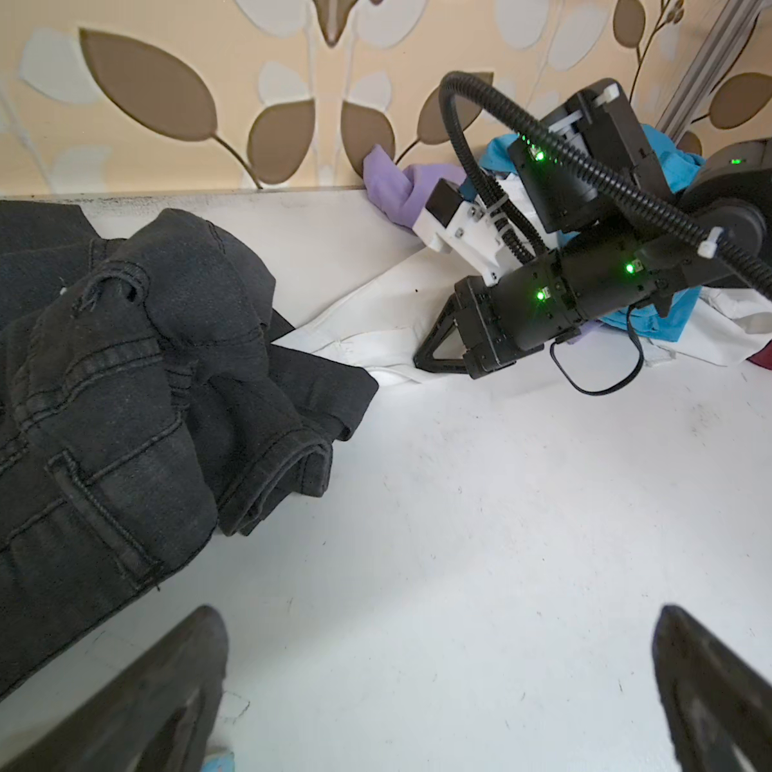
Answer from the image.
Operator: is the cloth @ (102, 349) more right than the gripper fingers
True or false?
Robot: False.
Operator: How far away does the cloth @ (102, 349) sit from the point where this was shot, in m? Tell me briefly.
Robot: The cloth @ (102, 349) is at a depth of 0.204 metres.
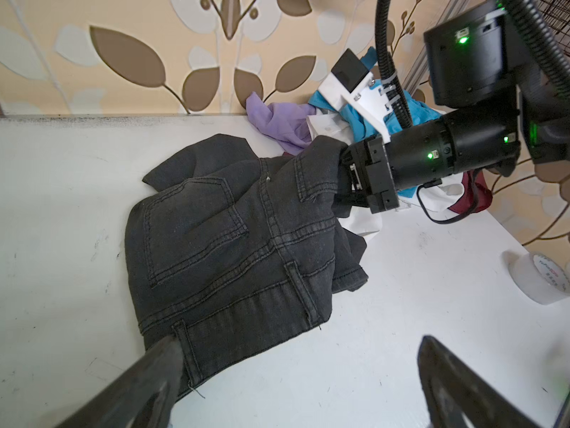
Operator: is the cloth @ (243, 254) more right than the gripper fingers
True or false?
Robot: False.
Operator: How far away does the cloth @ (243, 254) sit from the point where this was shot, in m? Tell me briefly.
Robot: The cloth @ (243, 254) is at a depth of 0.253 metres.
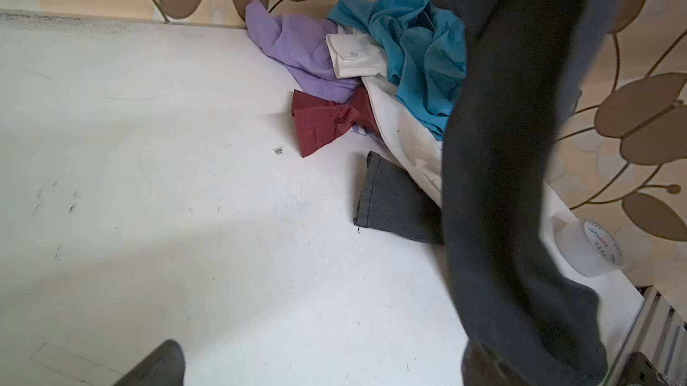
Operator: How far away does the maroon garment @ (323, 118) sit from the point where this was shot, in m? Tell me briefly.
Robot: The maroon garment @ (323, 118) is at a depth of 0.440 metres.
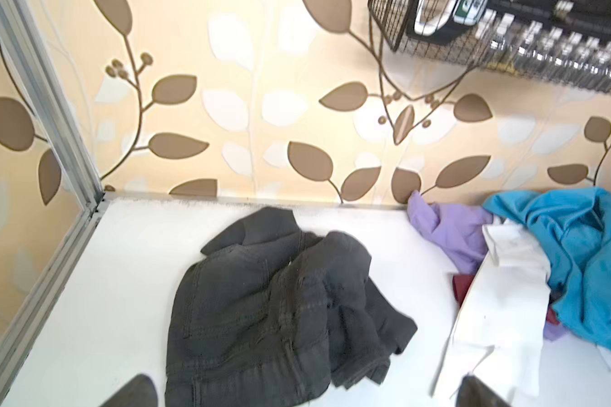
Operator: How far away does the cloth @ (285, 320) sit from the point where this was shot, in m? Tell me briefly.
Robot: The cloth @ (285, 320) is at a depth of 0.358 metres.
